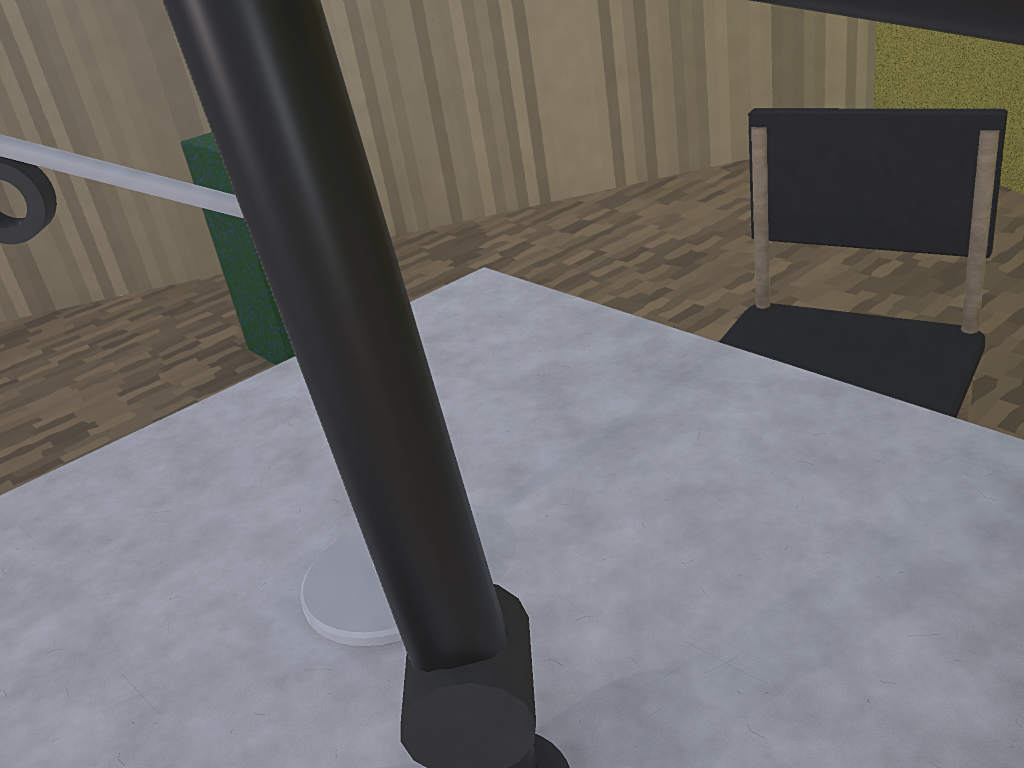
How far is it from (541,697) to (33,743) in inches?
14.31

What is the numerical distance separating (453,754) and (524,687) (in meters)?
0.051

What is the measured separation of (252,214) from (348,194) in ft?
0.119

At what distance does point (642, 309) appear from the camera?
298.1cm

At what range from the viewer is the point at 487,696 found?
0.447 m

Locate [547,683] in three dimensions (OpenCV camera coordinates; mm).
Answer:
(24, 205, 640)

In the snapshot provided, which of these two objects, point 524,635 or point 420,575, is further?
point 524,635

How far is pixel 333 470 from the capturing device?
0.912 m

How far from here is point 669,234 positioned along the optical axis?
3.490m

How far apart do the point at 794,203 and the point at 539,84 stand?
7.389ft

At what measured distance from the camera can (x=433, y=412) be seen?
40.0 centimetres

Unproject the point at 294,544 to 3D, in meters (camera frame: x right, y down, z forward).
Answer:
(-0.190, 0.140, 0.818)

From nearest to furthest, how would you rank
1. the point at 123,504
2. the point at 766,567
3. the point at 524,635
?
the point at 524,635 → the point at 766,567 → the point at 123,504

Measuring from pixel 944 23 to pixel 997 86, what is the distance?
11.708 ft

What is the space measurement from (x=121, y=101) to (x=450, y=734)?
11.662 ft

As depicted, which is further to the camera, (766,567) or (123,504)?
(123,504)

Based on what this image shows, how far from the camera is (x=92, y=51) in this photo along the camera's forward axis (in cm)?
338.2

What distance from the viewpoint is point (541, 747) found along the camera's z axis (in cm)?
55.3

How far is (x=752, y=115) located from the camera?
66.72 inches

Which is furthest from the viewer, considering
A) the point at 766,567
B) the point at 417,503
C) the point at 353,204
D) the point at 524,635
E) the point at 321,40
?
the point at 766,567

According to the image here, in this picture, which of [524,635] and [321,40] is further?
[524,635]

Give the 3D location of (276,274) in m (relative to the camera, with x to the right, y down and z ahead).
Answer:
(-0.090, -0.042, 0.355)

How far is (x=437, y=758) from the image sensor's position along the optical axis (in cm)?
46.7
